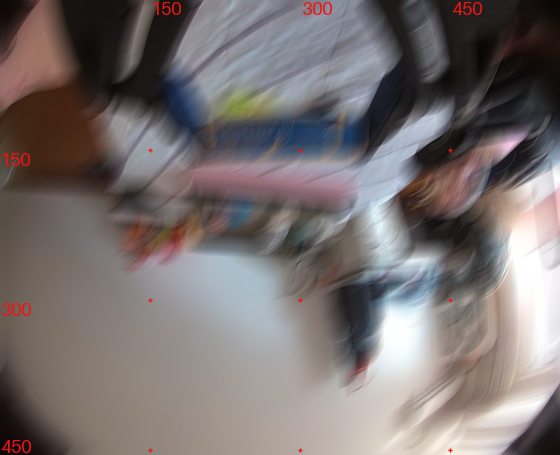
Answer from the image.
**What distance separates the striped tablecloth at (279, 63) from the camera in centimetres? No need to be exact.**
Approximately 19 centimeters

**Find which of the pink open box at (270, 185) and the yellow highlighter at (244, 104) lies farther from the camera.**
The pink open box

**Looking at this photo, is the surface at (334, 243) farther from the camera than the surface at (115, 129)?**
Yep

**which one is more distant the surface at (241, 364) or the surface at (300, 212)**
The surface at (241, 364)

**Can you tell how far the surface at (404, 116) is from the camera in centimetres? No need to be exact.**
Approximately 7 centimeters

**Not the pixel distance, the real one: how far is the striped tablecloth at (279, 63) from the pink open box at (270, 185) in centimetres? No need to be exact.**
Approximately 19 centimeters

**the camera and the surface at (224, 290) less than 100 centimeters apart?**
Nope

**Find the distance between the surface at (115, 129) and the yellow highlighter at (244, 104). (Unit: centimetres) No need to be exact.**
Approximately 20 centimeters

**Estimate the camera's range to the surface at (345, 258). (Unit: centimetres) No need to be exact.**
Approximately 140 centimeters

